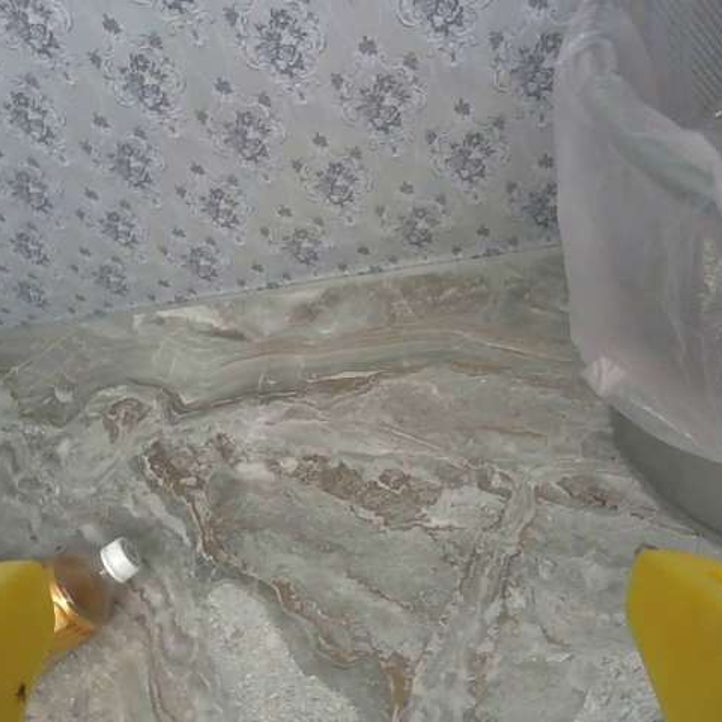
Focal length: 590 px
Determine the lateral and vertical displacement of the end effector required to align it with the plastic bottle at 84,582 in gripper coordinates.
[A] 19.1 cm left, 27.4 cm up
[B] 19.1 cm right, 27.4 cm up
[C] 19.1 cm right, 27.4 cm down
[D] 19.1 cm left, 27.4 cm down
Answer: [D]
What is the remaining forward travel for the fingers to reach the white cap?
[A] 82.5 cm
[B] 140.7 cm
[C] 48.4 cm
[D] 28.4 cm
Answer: [D]
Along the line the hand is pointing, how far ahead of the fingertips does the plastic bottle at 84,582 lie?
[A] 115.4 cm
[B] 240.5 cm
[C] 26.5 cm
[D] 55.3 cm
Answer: [C]
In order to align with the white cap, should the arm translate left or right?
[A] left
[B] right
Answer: [A]
